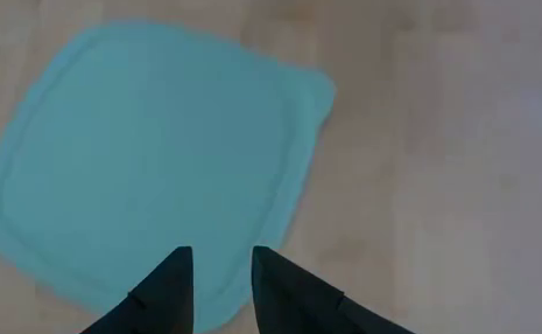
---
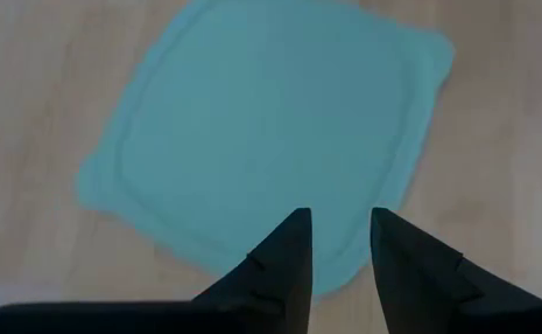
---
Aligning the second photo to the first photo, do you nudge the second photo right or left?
left

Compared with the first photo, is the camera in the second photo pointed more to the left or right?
left

